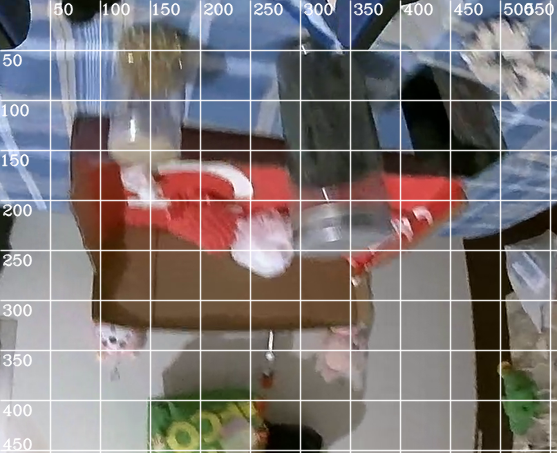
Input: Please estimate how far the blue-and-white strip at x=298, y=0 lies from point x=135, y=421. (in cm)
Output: Roughly 131.8 cm.
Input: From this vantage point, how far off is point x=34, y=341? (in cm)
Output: Around 115.9 cm.
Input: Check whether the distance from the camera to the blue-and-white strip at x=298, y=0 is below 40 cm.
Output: yes
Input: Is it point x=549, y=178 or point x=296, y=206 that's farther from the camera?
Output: point x=549, y=178
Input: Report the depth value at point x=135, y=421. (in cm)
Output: It's roughly 119.7 cm from the lens.
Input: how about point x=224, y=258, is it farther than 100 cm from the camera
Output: no
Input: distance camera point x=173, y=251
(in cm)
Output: Around 54.9 cm.
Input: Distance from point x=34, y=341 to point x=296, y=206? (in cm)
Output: Just about 126.4 cm.
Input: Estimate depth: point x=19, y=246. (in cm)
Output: 123.1 cm, roughly.
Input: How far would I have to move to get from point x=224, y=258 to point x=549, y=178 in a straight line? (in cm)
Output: Roughly 46.2 cm in a straight line.
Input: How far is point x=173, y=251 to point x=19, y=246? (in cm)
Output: Looks like 98.7 cm.
